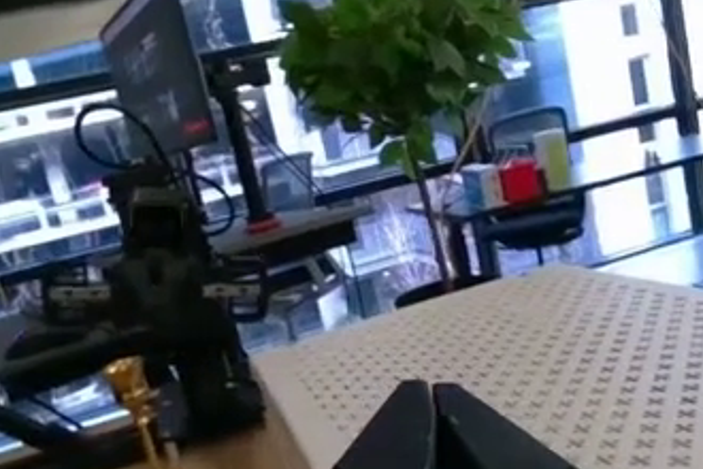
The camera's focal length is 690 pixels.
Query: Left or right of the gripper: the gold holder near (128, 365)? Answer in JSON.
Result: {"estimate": "left"}
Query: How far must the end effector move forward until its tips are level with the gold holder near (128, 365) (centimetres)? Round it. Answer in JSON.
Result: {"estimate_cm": 33}
